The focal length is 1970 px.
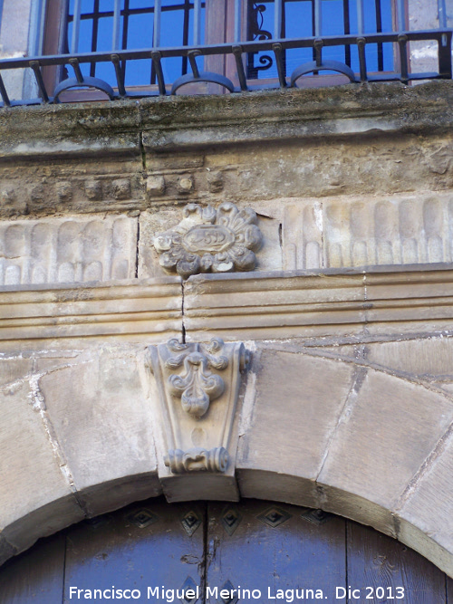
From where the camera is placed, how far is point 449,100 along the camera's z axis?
6387 millimetres

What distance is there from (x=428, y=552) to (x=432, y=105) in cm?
164

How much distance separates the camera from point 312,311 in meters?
5.99

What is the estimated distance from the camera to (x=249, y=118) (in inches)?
254

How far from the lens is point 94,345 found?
6.09 m

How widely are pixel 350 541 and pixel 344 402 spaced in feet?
1.33

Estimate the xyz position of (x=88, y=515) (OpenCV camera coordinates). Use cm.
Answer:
(-41, 63, 585)

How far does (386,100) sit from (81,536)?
173cm

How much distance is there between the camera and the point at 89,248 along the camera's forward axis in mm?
6488

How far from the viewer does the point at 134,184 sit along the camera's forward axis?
661 centimetres

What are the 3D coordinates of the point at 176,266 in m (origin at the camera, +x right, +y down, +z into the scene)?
(-0.16, -0.11, 6.25)

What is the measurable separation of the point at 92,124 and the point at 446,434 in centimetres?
178

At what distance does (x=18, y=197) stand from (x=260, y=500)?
1.44m

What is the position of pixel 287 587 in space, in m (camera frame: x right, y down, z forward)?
(0.17, 0.81, 5.59)

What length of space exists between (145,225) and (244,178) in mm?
363

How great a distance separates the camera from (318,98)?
6434 mm

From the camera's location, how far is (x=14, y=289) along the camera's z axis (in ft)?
20.4

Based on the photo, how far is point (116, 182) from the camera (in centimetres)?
659
